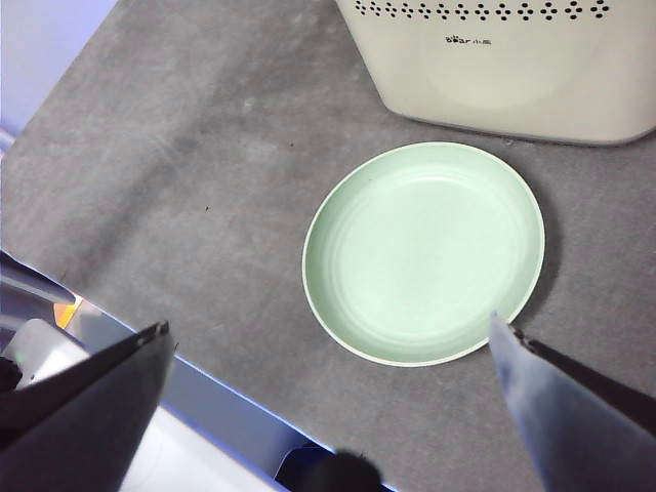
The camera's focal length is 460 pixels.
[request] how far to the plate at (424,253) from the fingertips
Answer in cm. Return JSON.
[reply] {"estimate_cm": 26.4}
